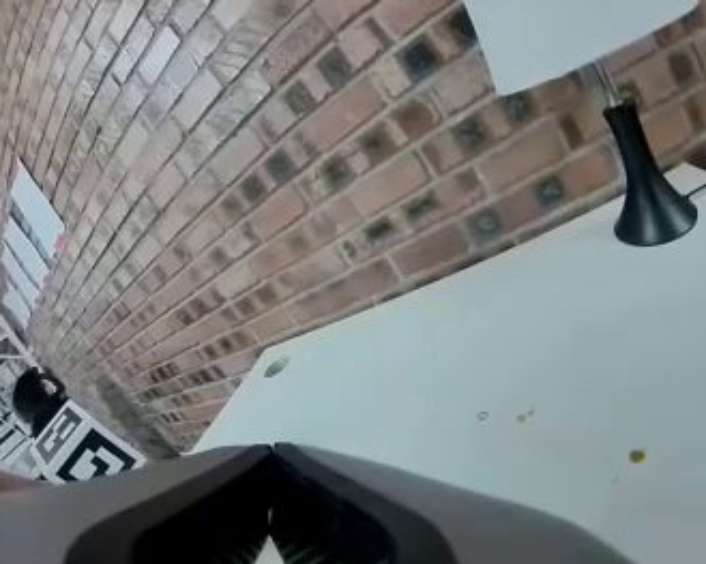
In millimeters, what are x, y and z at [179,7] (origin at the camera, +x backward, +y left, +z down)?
(-395, 261, -470)

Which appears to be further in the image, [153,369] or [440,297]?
[153,369]

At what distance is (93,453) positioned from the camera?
0.633ft

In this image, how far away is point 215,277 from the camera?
0.66 meters

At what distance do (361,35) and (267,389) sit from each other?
56.6 cm

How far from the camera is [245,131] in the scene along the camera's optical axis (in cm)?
48.8

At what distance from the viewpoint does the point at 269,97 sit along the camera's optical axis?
1.489 feet

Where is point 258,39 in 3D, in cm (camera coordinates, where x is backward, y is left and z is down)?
(-41.1, 12.4, -37.0)

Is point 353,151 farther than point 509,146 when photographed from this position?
Yes

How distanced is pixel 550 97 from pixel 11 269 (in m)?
1.89

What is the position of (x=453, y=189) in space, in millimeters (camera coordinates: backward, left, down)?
(-466, -147, -131)

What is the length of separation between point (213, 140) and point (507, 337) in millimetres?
531

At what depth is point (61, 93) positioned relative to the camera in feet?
1.67

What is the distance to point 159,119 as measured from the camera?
503mm

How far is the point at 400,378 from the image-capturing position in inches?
14.70

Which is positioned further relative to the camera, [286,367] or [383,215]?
[286,367]

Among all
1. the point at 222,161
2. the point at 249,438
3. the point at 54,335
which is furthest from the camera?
the point at 54,335

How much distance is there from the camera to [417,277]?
546mm

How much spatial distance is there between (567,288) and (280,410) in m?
0.40

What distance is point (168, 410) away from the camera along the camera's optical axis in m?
1.04

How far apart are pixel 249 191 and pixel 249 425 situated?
0.39 meters

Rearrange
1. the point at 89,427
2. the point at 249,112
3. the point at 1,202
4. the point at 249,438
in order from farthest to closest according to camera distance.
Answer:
the point at 1,202
the point at 249,112
the point at 249,438
the point at 89,427

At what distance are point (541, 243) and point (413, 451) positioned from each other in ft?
1.08
